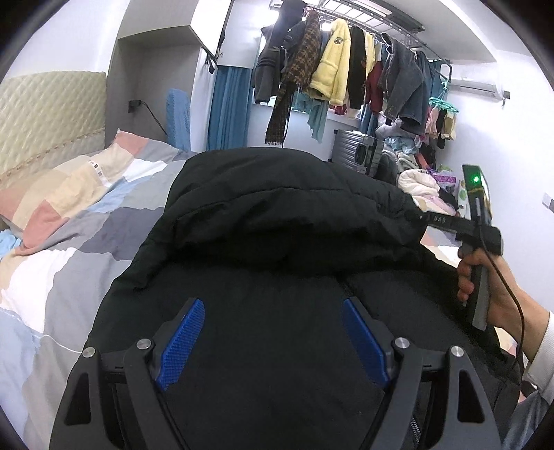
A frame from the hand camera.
d(the large black padded jacket at pixel x=277, y=225, the spot at x=315, y=175) = 3.4 in.
closer to camera (the spot at x=287, y=199 vs the spot at x=318, y=133) = The spot at x=287, y=199.
real distance the spot at x=204, y=214 to the spot at x=329, y=133 = 94.7 in.
depth diff the spot at x=329, y=133 - the spot at x=194, y=80 = 45.2 in.
d(the spot at x=194, y=80, the spot at x=342, y=369) = 62.2 in.
the spot at x=315, y=175 vs the spot at x=342, y=369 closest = The spot at x=342, y=369.
distance from camera to the large black padded jacket at pixel x=277, y=225 = 9.5 in.
camera range to the spot at x=204, y=214 = 9.2 in.
